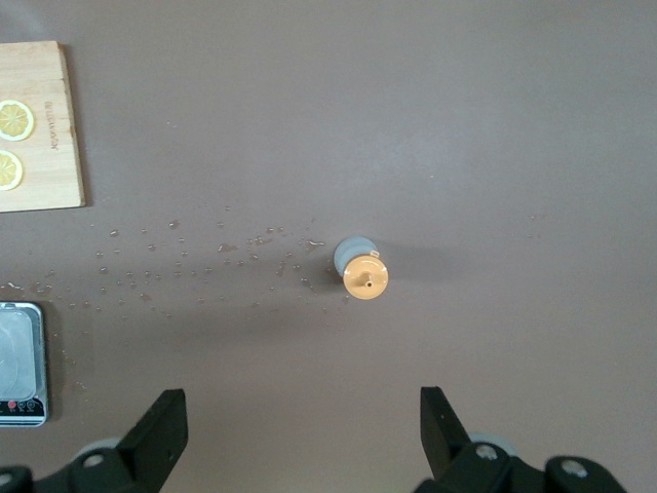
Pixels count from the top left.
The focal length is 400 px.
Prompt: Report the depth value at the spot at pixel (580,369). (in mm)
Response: 654 mm from the camera.

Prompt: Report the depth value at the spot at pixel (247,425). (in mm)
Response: 662 mm from the camera.

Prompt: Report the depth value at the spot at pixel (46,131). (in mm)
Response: 585 mm from the camera.

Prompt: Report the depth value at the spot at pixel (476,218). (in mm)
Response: 623 mm from the camera.

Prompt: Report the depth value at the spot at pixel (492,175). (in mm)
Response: 615 mm from the camera.

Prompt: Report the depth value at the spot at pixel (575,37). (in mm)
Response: 591 mm from the camera.

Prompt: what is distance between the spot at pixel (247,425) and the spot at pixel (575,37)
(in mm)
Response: About 799 mm apart.

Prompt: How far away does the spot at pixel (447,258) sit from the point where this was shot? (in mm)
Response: It's about 631 mm away.

